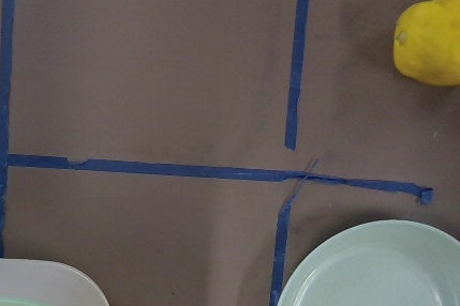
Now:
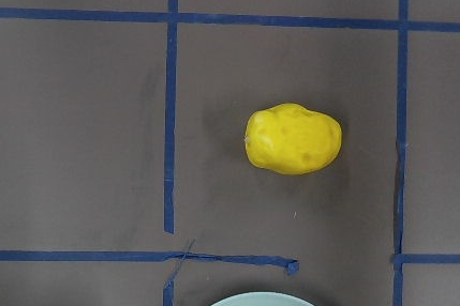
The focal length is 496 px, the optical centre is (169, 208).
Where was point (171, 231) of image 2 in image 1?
[292, 147]
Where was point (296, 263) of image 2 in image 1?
[430, 192]
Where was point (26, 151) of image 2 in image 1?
[130, 42]
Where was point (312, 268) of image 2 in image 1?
[448, 198]
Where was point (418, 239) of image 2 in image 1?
out of view
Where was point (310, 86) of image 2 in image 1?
out of view
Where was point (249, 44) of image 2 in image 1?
out of view
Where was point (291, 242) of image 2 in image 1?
[427, 167]
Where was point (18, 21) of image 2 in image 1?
out of view
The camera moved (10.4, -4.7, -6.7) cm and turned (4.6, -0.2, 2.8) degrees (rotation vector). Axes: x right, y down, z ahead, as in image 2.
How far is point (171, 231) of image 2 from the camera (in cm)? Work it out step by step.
Same point in image 1: (292, 147)
Lens distortion: small
Without the rotation = (292, 147) rotated by (-4.6, 0.2, -2.8) degrees = (291, 181)
Parallax in x = 291 - 171 = 120 px
Pixels from centre = 291 - 169 = 122 px
Depth = (focal length * move right - pixels from centre * move ahead) / parallax = (496 * 10.4 - 122 * (-6.7)) / 120 = (5158.4 - (-817.4)) / 120 = 5975.8 / 120 = 49.8 cm
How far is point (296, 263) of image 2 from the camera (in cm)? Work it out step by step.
Same point in image 1: (430, 192)
Lens distortion: small
Without the rotation = (430, 192) rotated by (-4.6, 0.2, -2.8) degrees = (432, 219)
Parallax in x = 432 - 296 = 136 px
Pixels from centre = 432 - 169 = 263 px
Depth = (focal length * move right - pixels from centre * move ahead) / parallax = (496 * 10.4 - 263 * (-6.7)) / 136 = (5158.4 - (-1762.1)) / 136 = 6920.5 / 136 = 50.9 cm
